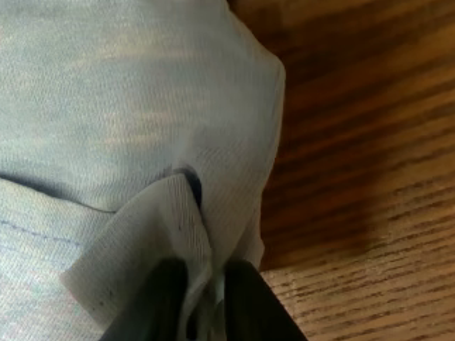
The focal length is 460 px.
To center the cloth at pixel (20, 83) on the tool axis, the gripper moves 3.7 centimeters left and 3.9 centimeters up.
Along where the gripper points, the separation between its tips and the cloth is 1.4 centimeters.
